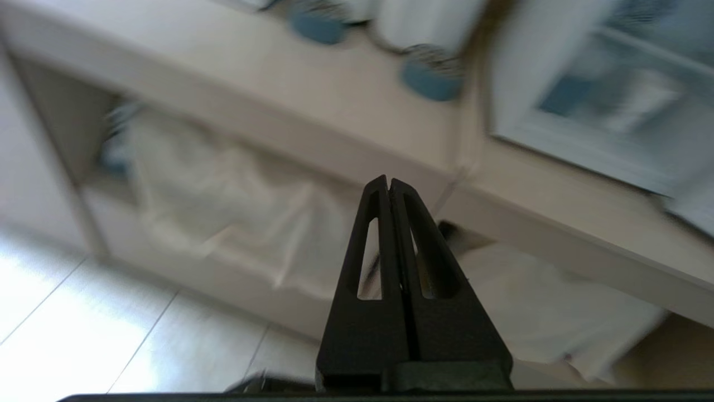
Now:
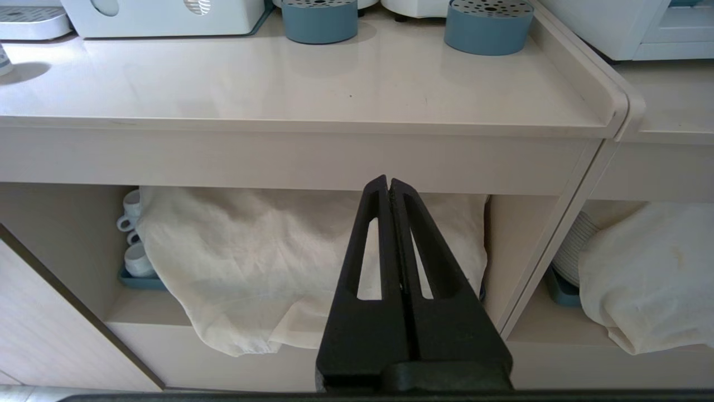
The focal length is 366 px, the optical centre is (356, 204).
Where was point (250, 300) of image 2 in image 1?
[199, 210]
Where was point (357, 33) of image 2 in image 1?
[343, 40]
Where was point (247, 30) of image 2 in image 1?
[261, 7]
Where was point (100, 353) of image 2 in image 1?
[63, 211]
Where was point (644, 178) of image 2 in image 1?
[477, 217]
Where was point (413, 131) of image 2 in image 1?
[336, 132]
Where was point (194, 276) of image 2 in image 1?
[160, 177]
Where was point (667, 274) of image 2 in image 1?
[503, 297]
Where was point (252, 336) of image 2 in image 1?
[192, 237]
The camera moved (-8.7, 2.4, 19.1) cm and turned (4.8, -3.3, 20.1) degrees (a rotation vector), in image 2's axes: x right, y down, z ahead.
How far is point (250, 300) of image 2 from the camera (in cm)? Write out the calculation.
Match in image 1: (199, 210)
Lens distortion: small
Corrected for the turn = (199, 210) rotated by (-4.8, 3.3, -20.1) degrees = (238, 289)
Disparity in x = 238 - 250 = -12 px
Pixels from centre = 238 - 356 = -118 px
Depth = (focal length * move right - pixels from centre * move ahead) / disparity = (366 * (-8.7) - (-118) * 19.1) / (-12) = (-3184.2 - (-2253.8)) / (-12) = -930.4 / (-12) = 77.5 cm
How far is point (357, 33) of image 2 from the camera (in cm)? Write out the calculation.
Match in image 1: (343, 40)
Lens distortion: small
Corrected for the turn = (343, 40) rotated by (-4.8, 3.3, -20.1) degrees = (315, 86)
Disparity in y = 86 - 33 = 53 px
Pixels from centre = 86 - 204 = -118 px
Depth = (focal length * move down - pixels from centre * move ahead) / disparity = (366 * 2.4 - (-118) * 19.1) / 53 = (878.4 - (-2253.8)) / 53 = 3132.2 / 53 = 59.1 cm
